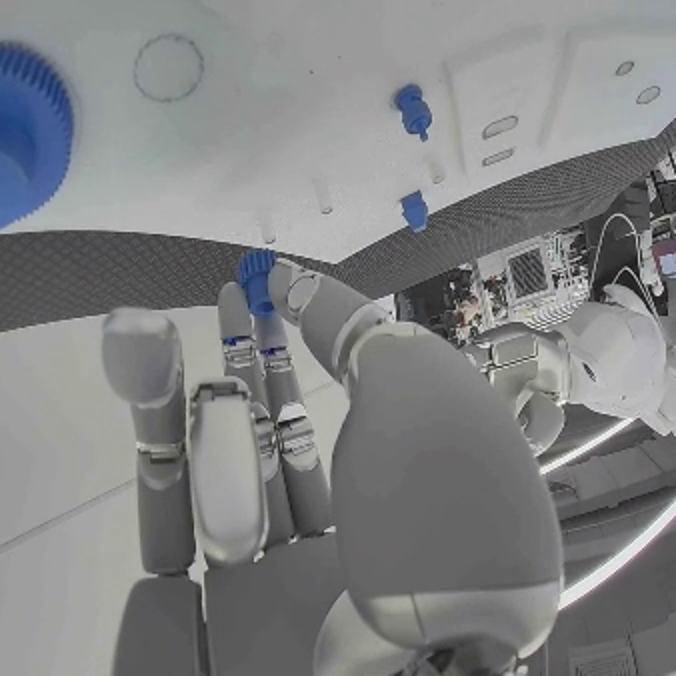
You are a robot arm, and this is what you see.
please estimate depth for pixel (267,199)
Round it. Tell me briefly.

The depth of pixel (267,199) is 16 centimeters.

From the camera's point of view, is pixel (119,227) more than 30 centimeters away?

nope

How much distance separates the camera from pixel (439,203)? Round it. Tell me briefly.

The distance between the lens and pixel (439,203) is 25 centimeters.

